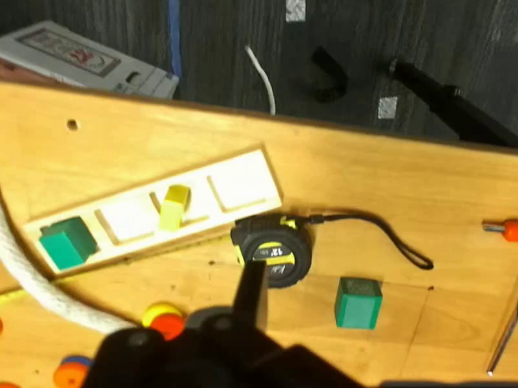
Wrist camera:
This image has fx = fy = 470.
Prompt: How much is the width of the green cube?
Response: About 4.1 centimeters

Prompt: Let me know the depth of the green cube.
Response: About 43.2 centimeters

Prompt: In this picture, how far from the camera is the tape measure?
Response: About 39.6 centimeters

